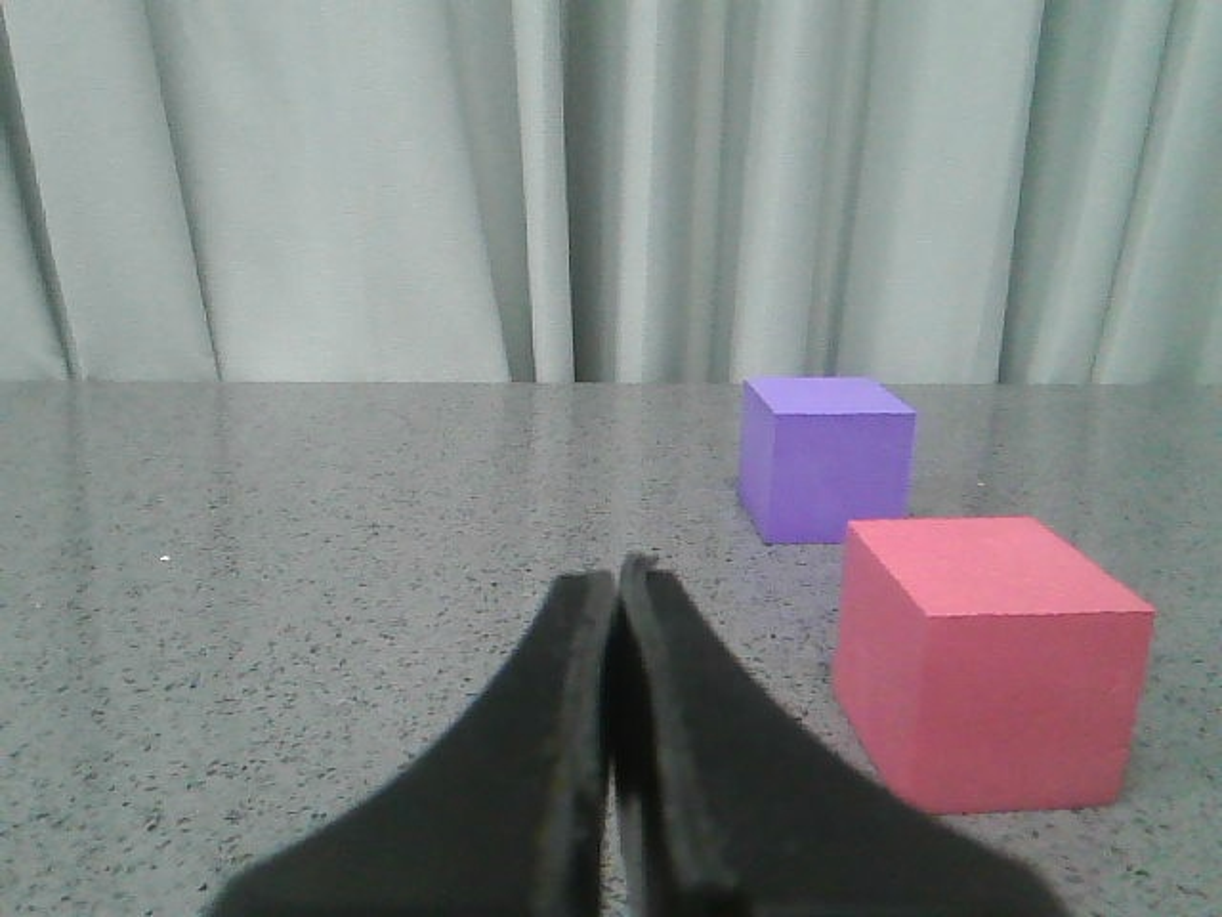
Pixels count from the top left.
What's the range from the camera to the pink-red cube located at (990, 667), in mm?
roughly 236 mm

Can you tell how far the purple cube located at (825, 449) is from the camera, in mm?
roughly 396 mm

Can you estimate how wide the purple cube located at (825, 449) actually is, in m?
roughly 0.076 m

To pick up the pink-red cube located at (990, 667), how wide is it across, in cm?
roughly 8.6 cm

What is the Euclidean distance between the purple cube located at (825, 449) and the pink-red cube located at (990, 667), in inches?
roughly 6.6 in

